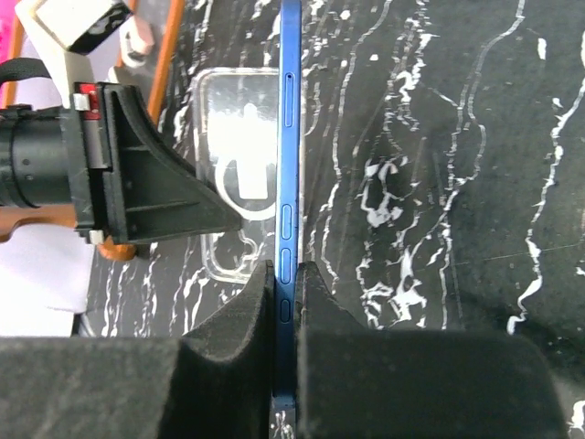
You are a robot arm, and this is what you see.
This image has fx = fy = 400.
Question: Is the point at column 547, row 251 out past 7 cm from the camera? Write 1 for yes and 0 for no.
Answer: 1

Question: Camera distance of the point at column 541, row 269 in centimetres? Answer in a sentence.
Answer: The camera depth at the point at column 541, row 269 is 17.0 cm.

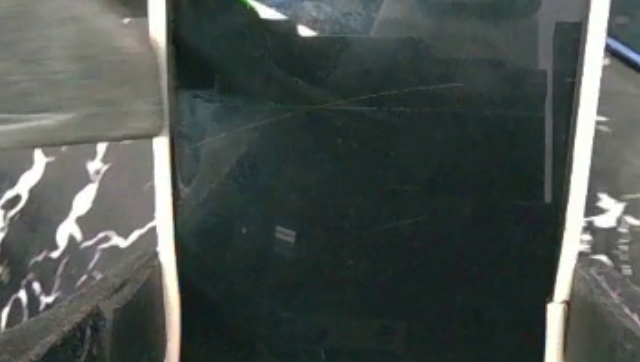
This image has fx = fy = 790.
Question: Is the point at column 504, row 57 out past 27 cm from the camera? Write 1 for yes and 0 for no.
Answer: 0

Question: Camera distance of the point at column 502, row 111 in centimetres? Answer in a sentence.
Answer: The camera depth at the point at column 502, row 111 is 12.9 cm.

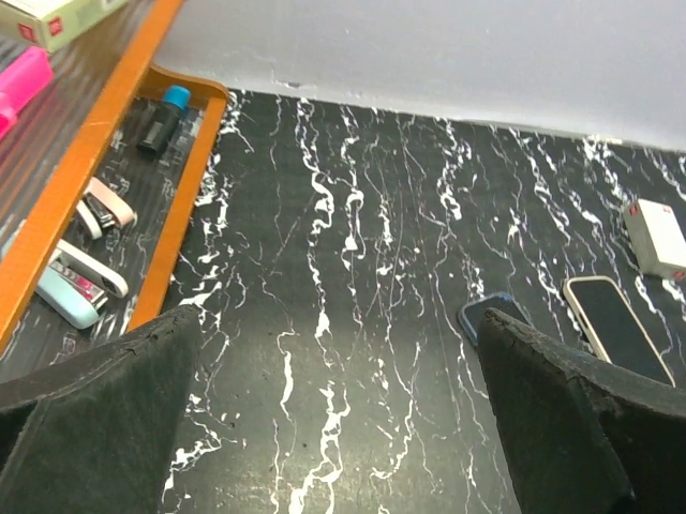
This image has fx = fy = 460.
Question: Is the point at column 621, row 265 out past 100 cm from the camera? Write 1 for yes and 0 for no.
Answer: 0

Question: Camera distance of the point at column 233, row 48 in centimetres? Answer in a sentence.
Answer: The camera depth at the point at column 233, row 48 is 62.1 cm.

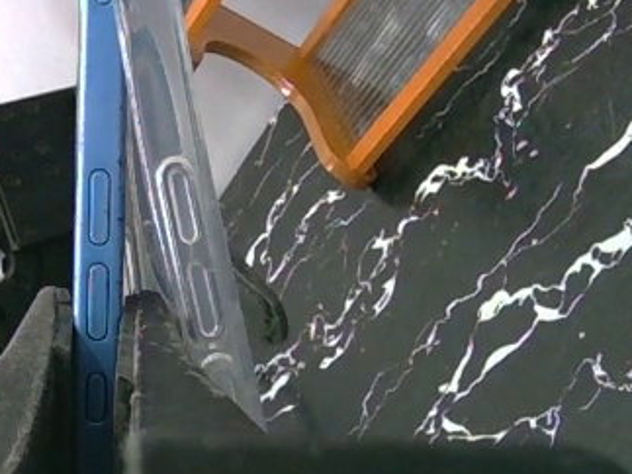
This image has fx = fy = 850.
Question: Is the point at column 251, row 44 out past 90 cm from the camera? Write 1 for yes and 0 for no.
Answer: 0

Question: Camera distance of the point at column 278, row 412 in centimetres? Answer in a sentence.
Answer: The camera depth at the point at column 278, row 412 is 57.7 cm.

